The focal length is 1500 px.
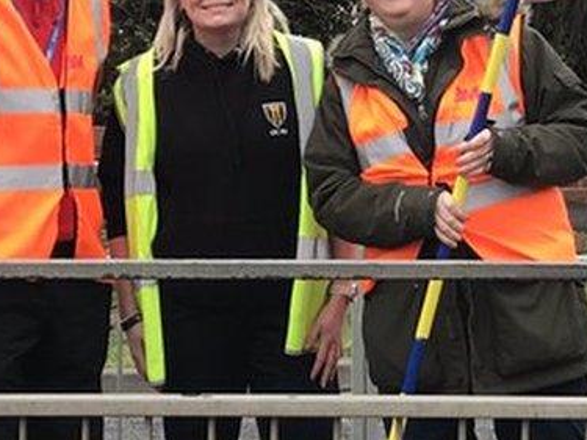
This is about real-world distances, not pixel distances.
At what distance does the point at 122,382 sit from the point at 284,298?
1.57 metres

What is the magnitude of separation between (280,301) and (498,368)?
606mm

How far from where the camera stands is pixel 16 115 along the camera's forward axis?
381 centimetres

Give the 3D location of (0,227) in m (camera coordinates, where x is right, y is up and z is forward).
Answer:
(-0.74, -0.02, 3.79)

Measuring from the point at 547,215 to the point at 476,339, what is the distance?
14.6 inches

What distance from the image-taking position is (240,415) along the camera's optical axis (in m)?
3.00

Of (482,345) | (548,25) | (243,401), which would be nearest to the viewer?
(243,401)

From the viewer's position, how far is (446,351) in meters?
3.74

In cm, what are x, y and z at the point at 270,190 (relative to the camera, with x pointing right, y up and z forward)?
(-6, 8, 396)

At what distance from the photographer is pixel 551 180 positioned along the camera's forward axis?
369cm

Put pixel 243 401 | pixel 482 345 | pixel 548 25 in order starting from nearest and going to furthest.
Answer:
pixel 243 401 < pixel 482 345 < pixel 548 25

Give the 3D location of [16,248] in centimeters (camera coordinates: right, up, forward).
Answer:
(-69, -7, 378)

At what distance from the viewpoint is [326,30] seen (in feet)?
48.6

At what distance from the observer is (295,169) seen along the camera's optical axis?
3.99 m

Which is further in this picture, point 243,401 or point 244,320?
point 244,320

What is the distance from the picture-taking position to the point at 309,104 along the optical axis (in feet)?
13.2

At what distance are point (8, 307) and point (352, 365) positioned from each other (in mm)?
1326

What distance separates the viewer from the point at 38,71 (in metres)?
3.84

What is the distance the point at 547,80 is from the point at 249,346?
41.0 inches

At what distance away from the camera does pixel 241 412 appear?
9.77 feet

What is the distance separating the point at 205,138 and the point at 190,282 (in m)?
0.38

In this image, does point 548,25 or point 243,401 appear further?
point 548,25
